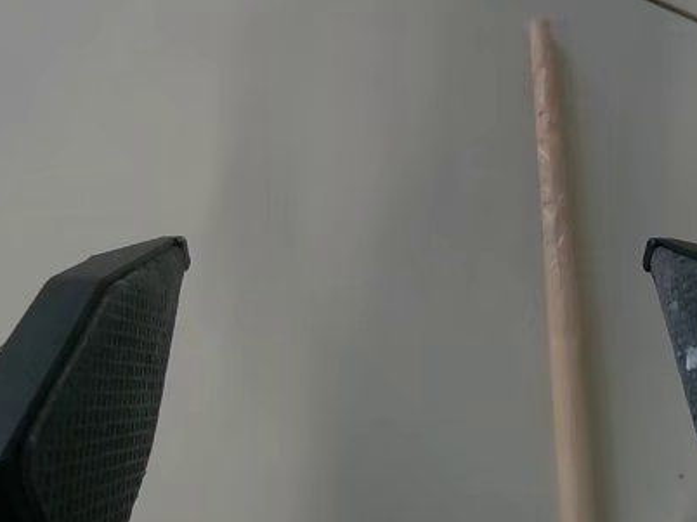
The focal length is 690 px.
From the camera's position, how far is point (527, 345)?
0.15 metres

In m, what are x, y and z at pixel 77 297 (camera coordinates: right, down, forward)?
(-0.029, 0.004, 0.073)

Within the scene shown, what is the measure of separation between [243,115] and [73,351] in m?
0.08

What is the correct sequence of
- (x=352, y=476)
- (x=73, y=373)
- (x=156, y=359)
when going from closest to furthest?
(x=73, y=373)
(x=156, y=359)
(x=352, y=476)

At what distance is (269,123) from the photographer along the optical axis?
0.465ft

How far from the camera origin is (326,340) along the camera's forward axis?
5.52 inches

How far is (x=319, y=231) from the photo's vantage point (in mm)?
142

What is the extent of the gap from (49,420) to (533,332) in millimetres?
108

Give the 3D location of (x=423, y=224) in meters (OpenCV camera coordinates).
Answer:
(0.016, -0.008, 0.145)

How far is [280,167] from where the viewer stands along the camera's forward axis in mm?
142

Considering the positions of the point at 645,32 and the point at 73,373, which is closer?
the point at 73,373

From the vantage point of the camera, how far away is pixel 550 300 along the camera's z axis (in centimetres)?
14.8

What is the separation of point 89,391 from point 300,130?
85 millimetres

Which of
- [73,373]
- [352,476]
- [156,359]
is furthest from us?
[352,476]

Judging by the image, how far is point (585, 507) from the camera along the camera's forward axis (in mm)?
146

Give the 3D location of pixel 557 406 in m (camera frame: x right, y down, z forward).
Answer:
(0.044, 0.031, 0.148)

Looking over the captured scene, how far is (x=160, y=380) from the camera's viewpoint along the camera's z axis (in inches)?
3.74

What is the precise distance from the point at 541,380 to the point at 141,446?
9.1cm

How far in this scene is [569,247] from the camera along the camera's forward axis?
15.0 centimetres

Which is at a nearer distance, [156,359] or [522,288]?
[156,359]

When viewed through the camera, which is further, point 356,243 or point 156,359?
point 356,243

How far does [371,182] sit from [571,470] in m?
0.07
